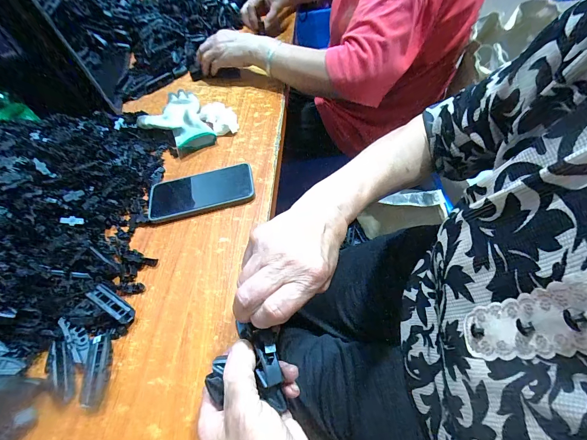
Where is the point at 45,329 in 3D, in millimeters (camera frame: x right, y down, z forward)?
(-302, 134, 352)

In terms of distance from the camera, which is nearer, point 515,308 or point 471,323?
point 515,308

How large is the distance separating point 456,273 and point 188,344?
0.291 metres

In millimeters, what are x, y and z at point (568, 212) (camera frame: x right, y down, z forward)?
(169, -5, 177)

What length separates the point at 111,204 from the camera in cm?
45.9

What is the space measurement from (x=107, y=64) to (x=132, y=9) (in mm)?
271

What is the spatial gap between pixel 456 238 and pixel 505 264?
0.166ft

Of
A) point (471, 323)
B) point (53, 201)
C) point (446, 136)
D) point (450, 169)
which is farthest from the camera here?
point (53, 201)

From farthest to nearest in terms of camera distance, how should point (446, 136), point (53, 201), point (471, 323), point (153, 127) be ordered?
1. point (153, 127)
2. point (53, 201)
3. point (446, 136)
4. point (471, 323)

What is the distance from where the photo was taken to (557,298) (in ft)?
0.568

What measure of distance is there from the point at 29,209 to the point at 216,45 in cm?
46.9

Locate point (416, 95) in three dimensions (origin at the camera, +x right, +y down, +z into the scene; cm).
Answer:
(30.8, -31.1, 72.1)

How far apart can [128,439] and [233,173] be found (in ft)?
1.151

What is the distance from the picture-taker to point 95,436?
0.294 meters

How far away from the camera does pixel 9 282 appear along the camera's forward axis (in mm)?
345

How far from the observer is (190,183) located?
47.2cm

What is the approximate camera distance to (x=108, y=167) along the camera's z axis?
0.481 meters

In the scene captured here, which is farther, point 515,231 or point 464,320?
point 464,320

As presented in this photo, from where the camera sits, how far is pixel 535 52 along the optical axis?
226mm

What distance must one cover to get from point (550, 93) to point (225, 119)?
1.577 feet

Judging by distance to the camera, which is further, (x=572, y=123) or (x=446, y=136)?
(x=446, y=136)

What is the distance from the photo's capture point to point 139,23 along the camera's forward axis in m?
0.829

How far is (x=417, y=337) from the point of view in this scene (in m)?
0.329
